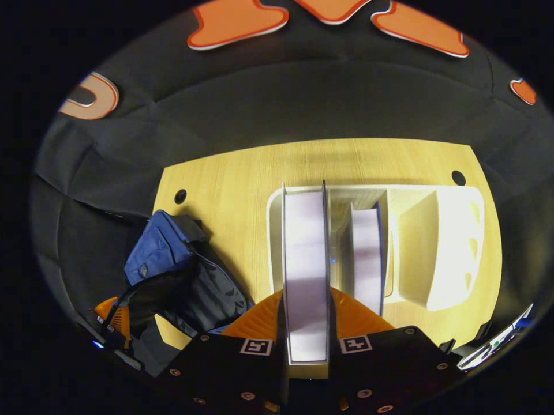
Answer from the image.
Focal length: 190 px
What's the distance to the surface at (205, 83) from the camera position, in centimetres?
It's about 23.4 centimetres away.

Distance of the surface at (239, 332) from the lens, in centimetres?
It's roughly 7.7 centimetres from the lens.

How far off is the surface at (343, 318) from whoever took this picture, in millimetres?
About 84 millimetres from the camera.

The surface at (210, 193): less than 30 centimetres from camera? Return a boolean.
false

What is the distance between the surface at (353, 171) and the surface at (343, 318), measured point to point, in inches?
Close to 16.5 inches.

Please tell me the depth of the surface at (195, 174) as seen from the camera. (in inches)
Roughly 22.3 inches from the viewpoint.

